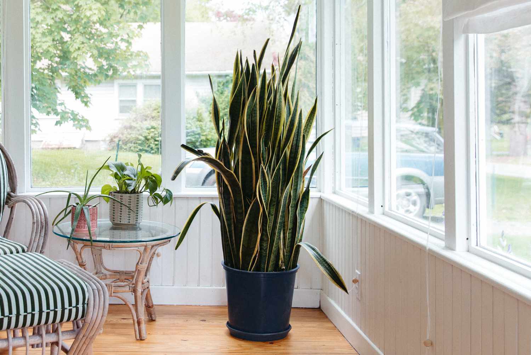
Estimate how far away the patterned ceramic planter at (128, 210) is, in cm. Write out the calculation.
Edge pixels: (126, 193), (126, 227)
Physical size ≈ 19.7 cm
Size in the image = 227 - 193 = 34 px
Focal length ≈ 490 px
Distance = focal length × physical size / size in the image = 490 × 19.7 / 34 = 283.9 cm
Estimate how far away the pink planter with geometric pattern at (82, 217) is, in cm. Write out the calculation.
Edge pixels: (71, 219), (97, 219)
Physical size ≈ 14.6 cm
Size in the image = 97 - 71 = 26 px
Distance = focal length × physical size / size in the image = 490 × 14.6 / 26 = 275.2 cm
